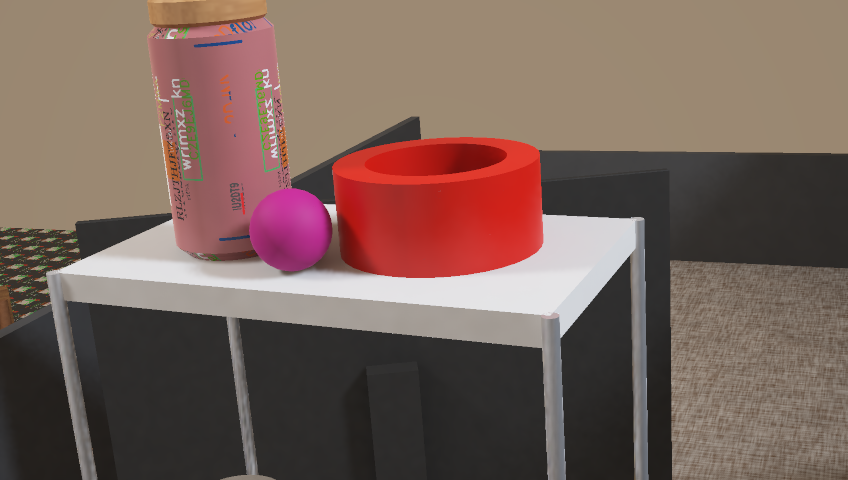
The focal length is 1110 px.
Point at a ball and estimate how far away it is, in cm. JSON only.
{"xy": [290, 229], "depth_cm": 55.4}
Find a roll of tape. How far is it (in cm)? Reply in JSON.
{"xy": [439, 207], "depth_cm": 54.1}
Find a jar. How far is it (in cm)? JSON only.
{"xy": [217, 119], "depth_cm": 57.7}
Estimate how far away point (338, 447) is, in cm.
122.7
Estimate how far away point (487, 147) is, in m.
0.614
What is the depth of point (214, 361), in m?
1.187
